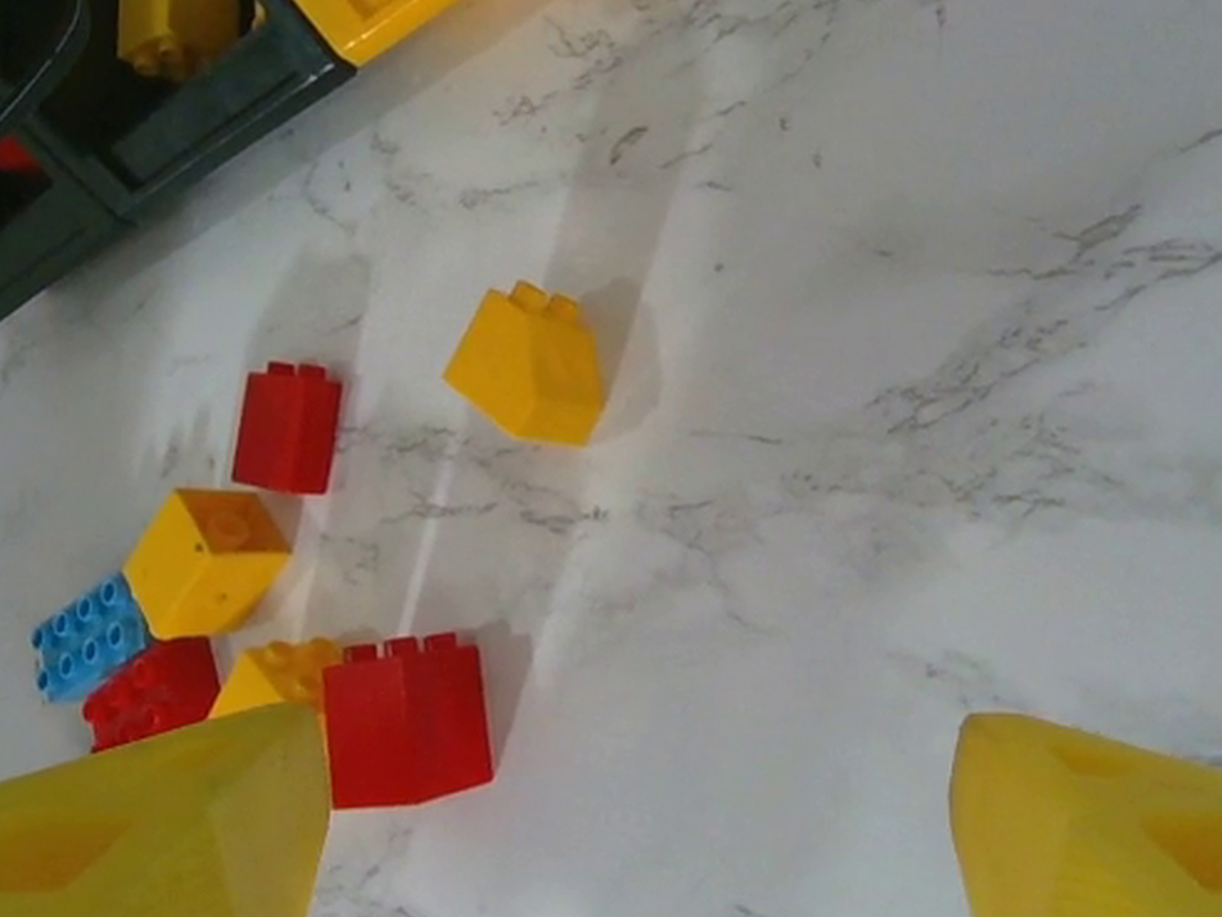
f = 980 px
In the picture, does the path from the yellow lego located at <526, 370> to the small blue brick located at <97, 635> go down or up?
A: down B: up
A
With the small blue brick located at <97, 635> as the goal, is the required motion of the yellow lego located at <526, 370> to the left or to the right in the image?
A: right B: left
B
Using the small blue brick located at <97, 635> as the anchor, say whether the red lego located at <405, 700> is right or left of it in the image.
A: left B: right
B
Toward the yellow lego located at <526, 370>, does the red lego located at <405, 700> need to move up or down in the image?
A: down B: up
B
Is the 0.87 inches opening of the gripper too small for the yellow lego located at <526, 370>?
A: No B: Yes
B
